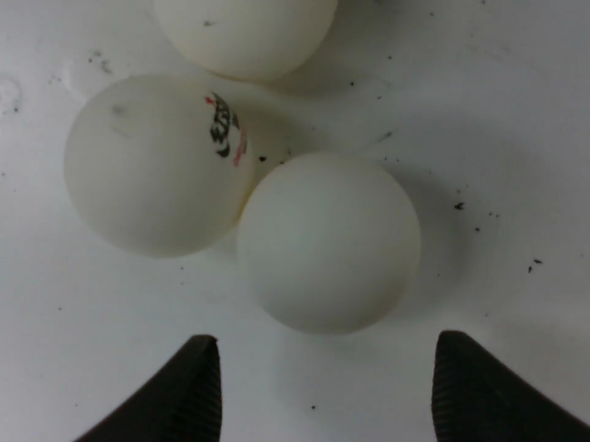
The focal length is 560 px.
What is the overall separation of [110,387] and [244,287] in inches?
1.78

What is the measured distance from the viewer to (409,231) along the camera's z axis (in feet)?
0.37

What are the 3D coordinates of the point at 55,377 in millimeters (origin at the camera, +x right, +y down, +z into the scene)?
(-64, 42, 150)

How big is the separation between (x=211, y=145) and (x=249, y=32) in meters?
0.02

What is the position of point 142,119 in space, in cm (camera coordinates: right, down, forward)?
(-2.9, -1.9, 10.7)

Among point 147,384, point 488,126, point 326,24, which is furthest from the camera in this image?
point 488,126

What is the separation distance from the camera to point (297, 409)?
0.477 feet

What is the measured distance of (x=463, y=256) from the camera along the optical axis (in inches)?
5.51

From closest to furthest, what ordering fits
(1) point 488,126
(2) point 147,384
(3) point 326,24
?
(2) point 147,384 < (3) point 326,24 < (1) point 488,126

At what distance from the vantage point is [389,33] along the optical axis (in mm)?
139

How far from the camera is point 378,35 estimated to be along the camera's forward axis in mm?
139

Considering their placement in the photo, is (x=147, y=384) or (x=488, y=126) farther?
(x=488, y=126)

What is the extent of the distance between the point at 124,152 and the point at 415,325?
0.271ft

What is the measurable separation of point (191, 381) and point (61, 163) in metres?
0.08

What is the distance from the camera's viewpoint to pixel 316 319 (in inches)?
4.28

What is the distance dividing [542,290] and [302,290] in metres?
0.07

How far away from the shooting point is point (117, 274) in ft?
0.48

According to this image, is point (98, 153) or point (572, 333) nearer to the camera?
point (98, 153)

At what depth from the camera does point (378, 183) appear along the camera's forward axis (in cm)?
11.2

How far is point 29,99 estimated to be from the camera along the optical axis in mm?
147

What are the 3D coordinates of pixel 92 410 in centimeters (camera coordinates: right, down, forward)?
(-5.4, 5.1, 15.0)

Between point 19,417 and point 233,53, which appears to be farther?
point 19,417

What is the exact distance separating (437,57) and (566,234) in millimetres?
55
